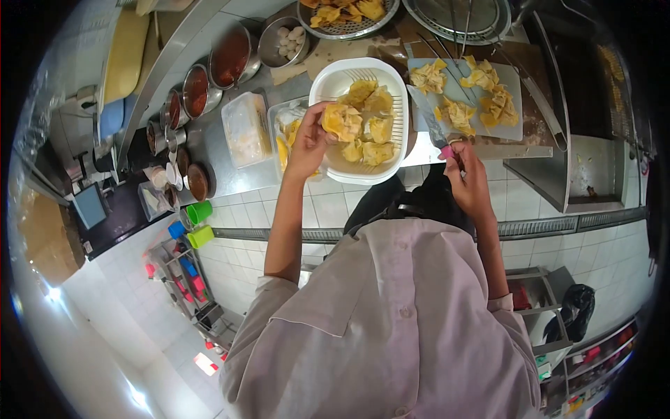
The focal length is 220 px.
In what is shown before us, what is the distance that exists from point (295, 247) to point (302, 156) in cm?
18.6

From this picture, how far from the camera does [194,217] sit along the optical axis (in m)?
2.108

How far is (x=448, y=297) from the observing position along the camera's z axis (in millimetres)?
209

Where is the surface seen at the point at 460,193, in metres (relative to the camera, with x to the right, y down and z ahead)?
(0.216, -0.028, 0.324)

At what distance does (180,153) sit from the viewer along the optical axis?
961mm

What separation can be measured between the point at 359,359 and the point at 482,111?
0.518 m

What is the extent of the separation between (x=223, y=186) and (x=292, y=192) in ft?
2.109

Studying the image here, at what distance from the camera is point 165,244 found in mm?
2917

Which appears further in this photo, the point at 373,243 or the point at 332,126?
the point at 332,126

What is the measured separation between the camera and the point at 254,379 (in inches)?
6.59

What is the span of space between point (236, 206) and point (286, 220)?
2.028 metres

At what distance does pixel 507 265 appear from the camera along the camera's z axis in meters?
0.895

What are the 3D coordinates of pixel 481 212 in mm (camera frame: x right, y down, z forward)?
(253, 5, 310)

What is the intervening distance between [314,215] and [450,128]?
1424 millimetres

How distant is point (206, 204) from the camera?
239.1cm

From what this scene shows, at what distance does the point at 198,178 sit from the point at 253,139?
1.797 ft

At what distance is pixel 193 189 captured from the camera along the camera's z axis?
0.972m

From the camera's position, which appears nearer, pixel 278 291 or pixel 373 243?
pixel 373 243

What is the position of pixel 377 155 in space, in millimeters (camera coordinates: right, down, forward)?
(101, -129, 492)

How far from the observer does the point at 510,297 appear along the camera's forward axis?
295 mm
